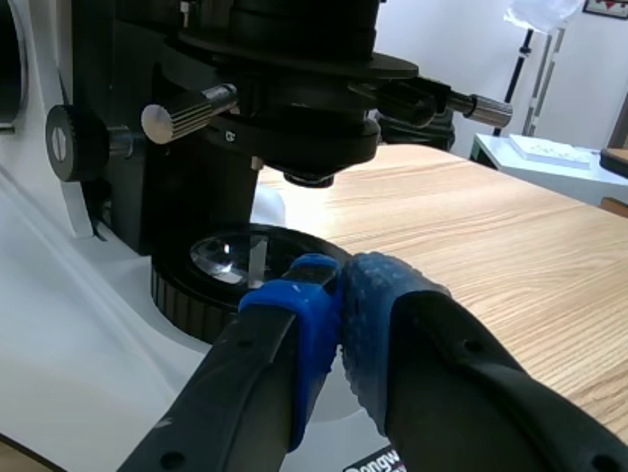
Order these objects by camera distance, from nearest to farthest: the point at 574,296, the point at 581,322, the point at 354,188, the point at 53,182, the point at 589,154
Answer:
the point at 53,182 < the point at 581,322 < the point at 574,296 < the point at 354,188 < the point at 589,154

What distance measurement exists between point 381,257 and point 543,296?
0.312 metres

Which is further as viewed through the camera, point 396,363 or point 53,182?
point 53,182

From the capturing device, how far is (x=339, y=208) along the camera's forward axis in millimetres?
499

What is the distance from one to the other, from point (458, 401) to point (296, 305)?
3.3 cm

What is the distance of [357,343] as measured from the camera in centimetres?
12.0

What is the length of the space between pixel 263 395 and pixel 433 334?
0.029 metres

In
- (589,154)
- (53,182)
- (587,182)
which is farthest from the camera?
(589,154)

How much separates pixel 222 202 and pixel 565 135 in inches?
93.99

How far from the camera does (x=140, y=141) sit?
177mm

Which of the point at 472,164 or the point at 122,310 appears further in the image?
the point at 472,164

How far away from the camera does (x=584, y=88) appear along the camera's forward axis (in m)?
2.289

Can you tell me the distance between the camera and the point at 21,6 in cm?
19.3

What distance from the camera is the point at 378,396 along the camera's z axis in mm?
112

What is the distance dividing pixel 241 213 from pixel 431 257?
0.246m

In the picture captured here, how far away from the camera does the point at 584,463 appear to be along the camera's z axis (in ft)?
0.215

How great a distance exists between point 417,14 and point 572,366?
1.809 meters

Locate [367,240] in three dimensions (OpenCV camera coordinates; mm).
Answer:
(39, 4, 444)

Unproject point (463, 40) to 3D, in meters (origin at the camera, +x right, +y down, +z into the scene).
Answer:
(0.492, -0.643, 2.047)

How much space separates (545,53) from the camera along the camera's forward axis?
2134mm

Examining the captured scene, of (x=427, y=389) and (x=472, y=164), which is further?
(x=472, y=164)

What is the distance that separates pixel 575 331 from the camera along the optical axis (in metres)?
0.362

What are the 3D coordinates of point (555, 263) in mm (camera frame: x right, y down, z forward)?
(185, 22, 463)
